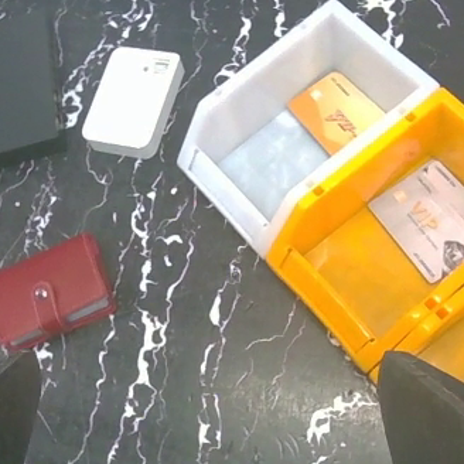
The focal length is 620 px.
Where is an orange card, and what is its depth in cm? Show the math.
Position in the image: (337, 111)
Edge pixels: (310, 131), (358, 89)
Size in the image = √((358 − 310)² + (131 − 89)²) = 64 px
Physical size ≈ 5.7 cm
Depth = focal length × physical size ÷ size in the image = 620 × 5.7 ÷ 64 = 55.2 cm
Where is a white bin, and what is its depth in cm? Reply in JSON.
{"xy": [238, 96], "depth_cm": 50.5}
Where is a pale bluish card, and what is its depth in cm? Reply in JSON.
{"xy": [276, 161], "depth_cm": 54.8}
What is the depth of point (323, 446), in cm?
47.1
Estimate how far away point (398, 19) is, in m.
0.57
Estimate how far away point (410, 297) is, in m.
0.49
